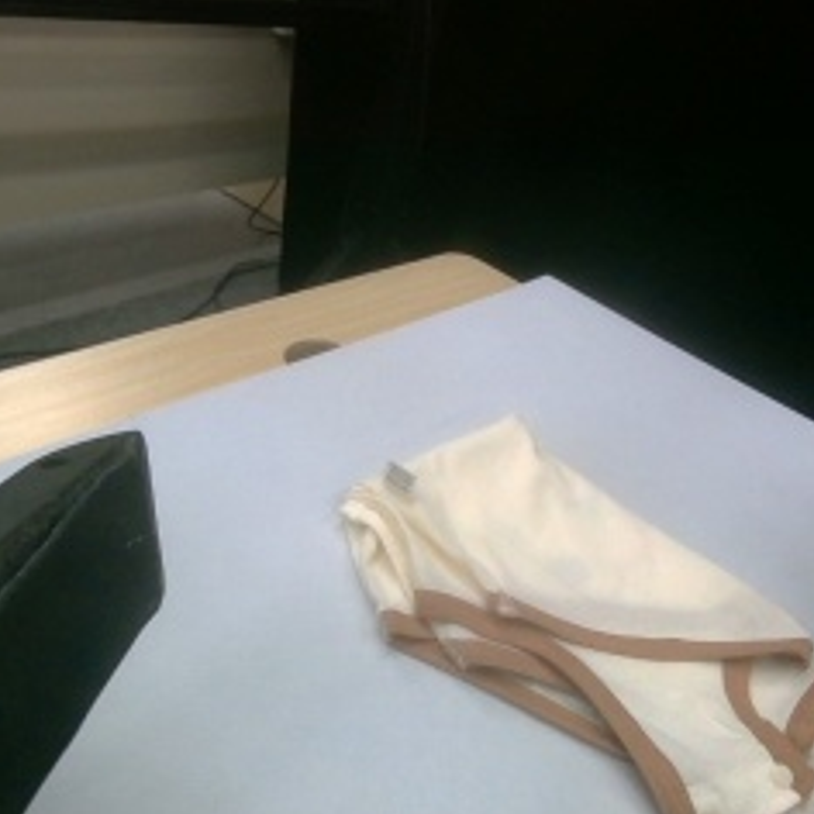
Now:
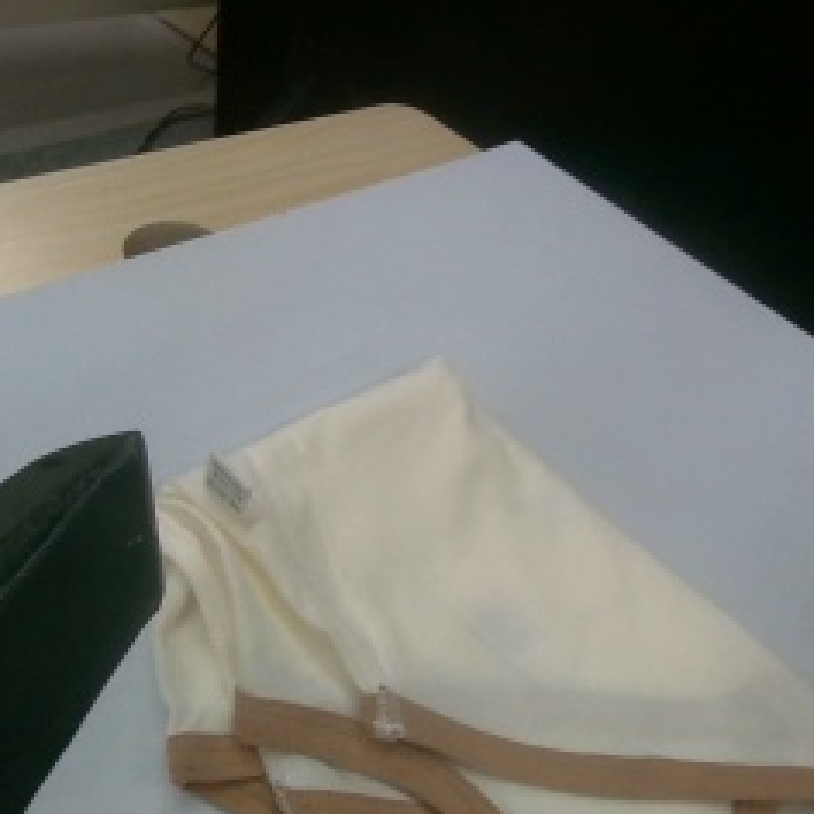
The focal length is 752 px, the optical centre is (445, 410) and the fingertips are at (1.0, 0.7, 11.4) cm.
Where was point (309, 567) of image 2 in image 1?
[447, 531]
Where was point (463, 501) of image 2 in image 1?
[536, 499]
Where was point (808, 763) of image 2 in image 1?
[769, 637]
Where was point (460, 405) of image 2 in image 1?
[529, 442]
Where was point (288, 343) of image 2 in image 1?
[408, 410]
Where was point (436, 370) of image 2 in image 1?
[511, 421]
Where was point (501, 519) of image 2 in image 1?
[562, 510]
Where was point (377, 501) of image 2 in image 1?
[482, 497]
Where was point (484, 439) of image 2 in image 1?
[546, 463]
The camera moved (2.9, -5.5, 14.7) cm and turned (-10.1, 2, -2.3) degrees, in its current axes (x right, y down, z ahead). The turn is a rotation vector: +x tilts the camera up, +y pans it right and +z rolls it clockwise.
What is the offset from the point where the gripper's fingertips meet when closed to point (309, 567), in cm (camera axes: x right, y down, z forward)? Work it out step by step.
Match in image 1: (447, 531)
Lens distortion: small
Corrected for the turn = (447, 531) rotated by (10.1, -2, 2.3) degrees = (419, 397)
Disparity in y = 397 − 567 = -170 px
Pixels from centre = 397 − 410 = -13 px
Depth = (focal length × move down − pixels from centre × move ahead) ÷ disparity = (752 × (-5.5) − (-13) × 14.7) ÷ (-170) = (-4136 − (-191.1)) ÷ (-170) = -3944.9 ÷ (-170) = 23.2 cm
Right of the camera = (x − centre x) × depth ÷ focal length = (309 − 445) × 23.2 ÷ 752 = -4.2 cm
Down from the camera = (y − centre y) × depth ÷ focal length = (567 − 410) × 23.2 ÷ 752 = 4.8 cm
Offset = (right, down, depth) − fingertips = (-4.2, 4.8, 23.2) − (1.0, 0.7, 11.4) = (-5.2, 4.1, 11.8) cm
If I closed now, would that point be between the fingertips? no
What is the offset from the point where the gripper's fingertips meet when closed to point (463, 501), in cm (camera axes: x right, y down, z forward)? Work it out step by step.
Match in image 1: (536, 499)
Lens distortion: small
Corrected for the turn = (536, 499) rotated by (10.1, -2, 2.3) degrees = (508, 369)
Disparity in y = 369 − 501 = -132 px
Pixels from centre = 369 − 410 = -41 px
Depth = (focal length × move down − pixels from centre × move ahead) ÷ disparity = (752 × (-5.5) − (-41) × 14.7) ÷ (-132) = (-4136 − (-602.7)) ÷ (-132) = -3533.3 ÷ (-132) = 26.8 cm
Right of the camera = (x − centre x) × depth ÷ focal length = (463 − 445) × 26.8 ÷ 752 = 0.6 cm
Down from the camera = (y − centre y) × depth ÷ focal length = (501 − 410) × 26.8 ÷ 752 = 3.2 cm
Offset = (right, down, depth) − fingertips = (0.6, 3.2, 26.8) − (1.0, 0.7, 11.4) = (-0.4, 2.5, 15.4) cm
If I closed now, would that point be between the fingertips? no
